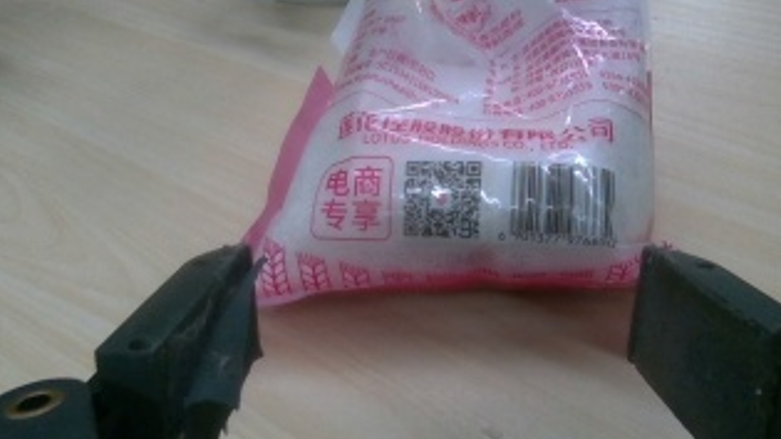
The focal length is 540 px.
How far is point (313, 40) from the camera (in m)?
0.288
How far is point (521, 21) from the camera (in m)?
0.190
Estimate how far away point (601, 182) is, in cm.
14.3
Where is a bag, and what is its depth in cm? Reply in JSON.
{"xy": [489, 100], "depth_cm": 17.5}
